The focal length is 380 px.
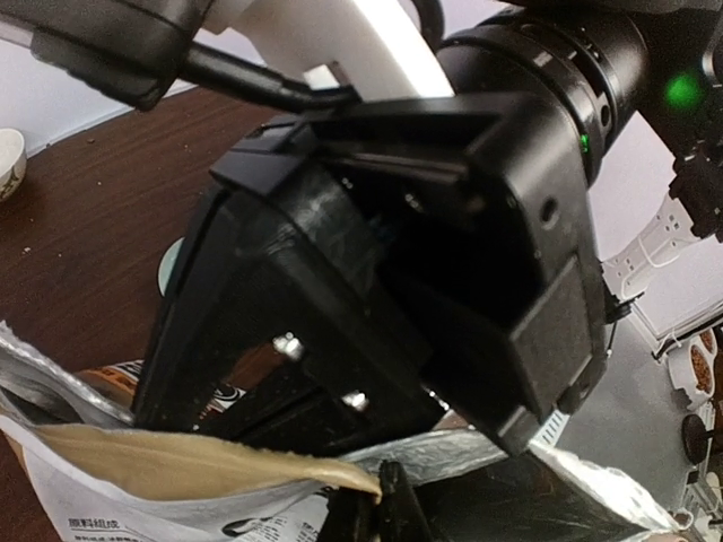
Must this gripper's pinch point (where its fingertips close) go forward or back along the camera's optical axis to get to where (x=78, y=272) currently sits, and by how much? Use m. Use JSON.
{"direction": "forward", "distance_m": 0.271}

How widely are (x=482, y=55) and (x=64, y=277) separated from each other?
48.5cm

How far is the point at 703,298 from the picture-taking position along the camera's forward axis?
56.9 cm

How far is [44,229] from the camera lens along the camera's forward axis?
368 millimetres

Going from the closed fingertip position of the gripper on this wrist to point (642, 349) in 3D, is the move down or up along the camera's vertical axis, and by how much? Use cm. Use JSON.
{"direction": "down", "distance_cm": 8.5}

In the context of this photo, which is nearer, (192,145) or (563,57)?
(563,57)

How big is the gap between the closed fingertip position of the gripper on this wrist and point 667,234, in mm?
432

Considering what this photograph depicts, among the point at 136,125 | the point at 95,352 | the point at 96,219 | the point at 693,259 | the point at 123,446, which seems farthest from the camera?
the point at 693,259

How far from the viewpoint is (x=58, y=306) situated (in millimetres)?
337

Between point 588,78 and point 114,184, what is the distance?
1.816 ft

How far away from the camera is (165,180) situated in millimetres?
469

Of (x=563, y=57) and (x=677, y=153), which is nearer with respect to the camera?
(x=563, y=57)

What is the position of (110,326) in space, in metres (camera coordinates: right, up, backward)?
(-0.290, -0.049, -0.353)

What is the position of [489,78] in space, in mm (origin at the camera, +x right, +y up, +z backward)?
(26, 45, -72)

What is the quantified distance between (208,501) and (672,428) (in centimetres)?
84.6

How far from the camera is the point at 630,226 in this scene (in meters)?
0.635

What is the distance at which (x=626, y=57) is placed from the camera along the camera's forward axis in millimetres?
82

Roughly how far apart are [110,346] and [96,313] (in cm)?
4.5

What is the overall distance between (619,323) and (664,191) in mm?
274

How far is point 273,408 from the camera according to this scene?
0.092 meters

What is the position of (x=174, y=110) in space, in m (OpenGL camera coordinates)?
(-0.332, 0.291, -0.539)

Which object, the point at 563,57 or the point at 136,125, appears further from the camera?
the point at 136,125

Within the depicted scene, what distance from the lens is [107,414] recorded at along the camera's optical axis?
8.3cm

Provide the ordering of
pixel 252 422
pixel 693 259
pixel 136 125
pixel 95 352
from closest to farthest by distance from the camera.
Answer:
pixel 252 422 < pixel 95 352 < pixel 136 125 < pixel 693 259

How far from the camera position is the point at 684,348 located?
0.622 m

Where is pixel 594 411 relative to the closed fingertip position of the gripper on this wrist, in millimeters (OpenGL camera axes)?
(359, -155, -423)

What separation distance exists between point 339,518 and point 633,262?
1.587 feet
